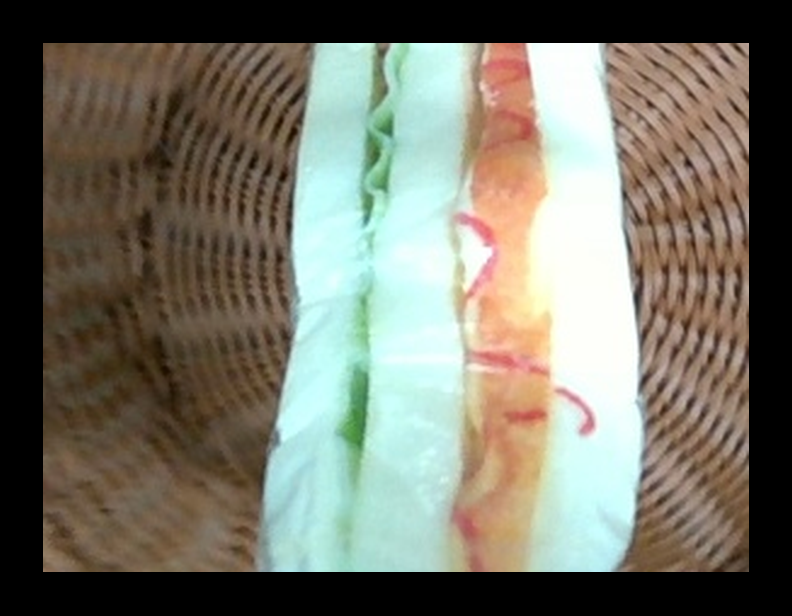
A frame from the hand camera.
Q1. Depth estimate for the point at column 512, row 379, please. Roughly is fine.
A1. Approx. 12 centimeters

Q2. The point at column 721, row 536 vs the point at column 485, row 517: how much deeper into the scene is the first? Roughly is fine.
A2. Approx. 16 centimeters

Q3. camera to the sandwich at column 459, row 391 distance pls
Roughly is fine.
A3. Approx. 12 centimeters

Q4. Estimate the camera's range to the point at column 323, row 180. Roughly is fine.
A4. Approx. 14 centimeters

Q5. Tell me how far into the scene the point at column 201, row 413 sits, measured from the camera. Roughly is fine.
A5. Approx. 30 centimeters

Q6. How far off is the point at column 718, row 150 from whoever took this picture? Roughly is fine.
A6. Approx. 25 centimeters

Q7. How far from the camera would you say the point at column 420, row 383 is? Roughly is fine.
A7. Approx. 12 centimeters

